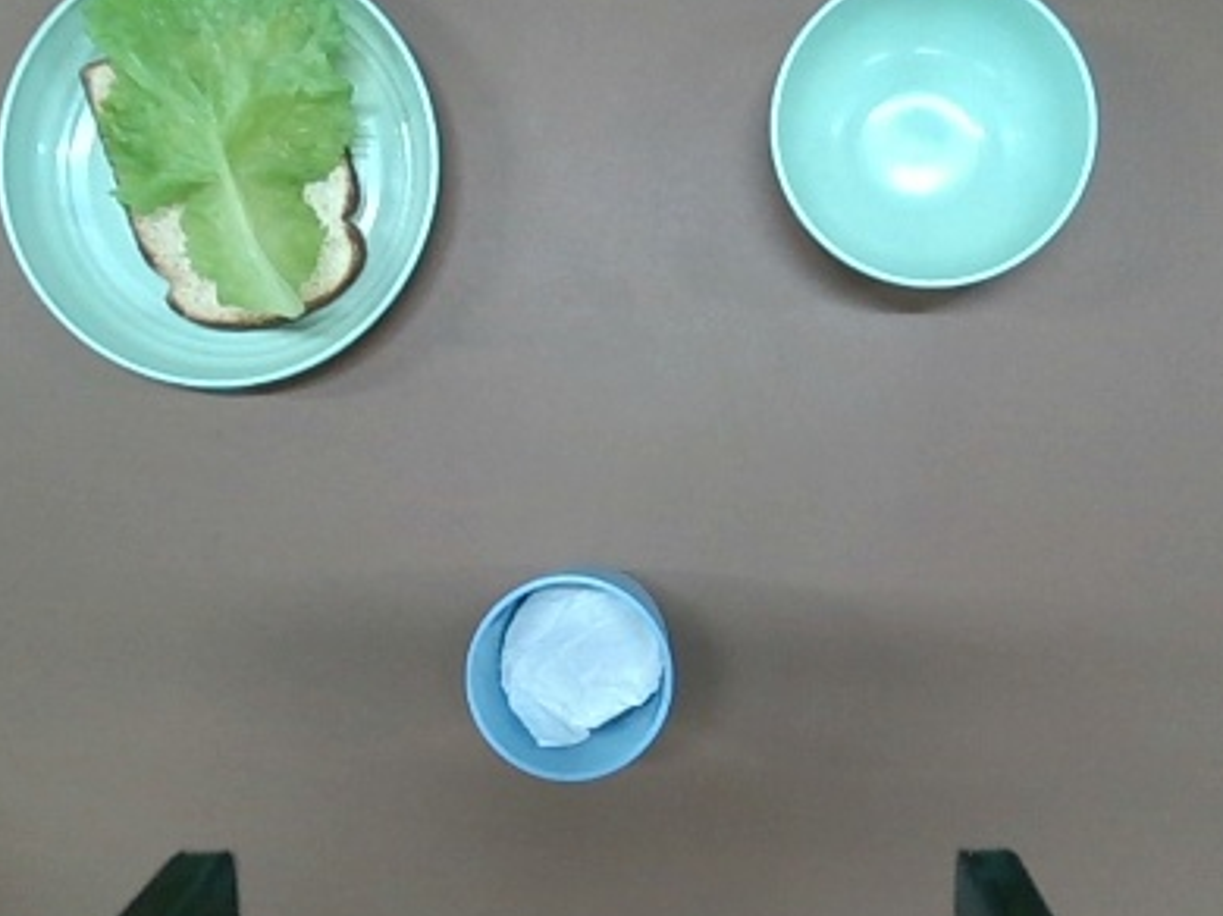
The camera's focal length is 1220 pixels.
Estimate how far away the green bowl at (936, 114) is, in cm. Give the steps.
Real span ≈ 13.3 cm
Edge pixels: (772, 125), (1095, 125)
Apparent span = 1095 − 772 = 323 px
Distance from the camera = focal length × real span / apparent span = 1220 × 13.3 / 323 = 50.2 cm
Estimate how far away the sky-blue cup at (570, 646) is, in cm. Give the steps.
Real span ≈ 8.4 cm
Edge pixels: (570, 569), (570, 779)
Apparent span = 779 − 569 = 210 px
Distance from the camera = focal length × real span / apparent span = 1220 × 8.4 / 210 = 48.8 cm
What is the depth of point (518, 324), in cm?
55.7
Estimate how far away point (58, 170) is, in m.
0.549
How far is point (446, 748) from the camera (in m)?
0.564
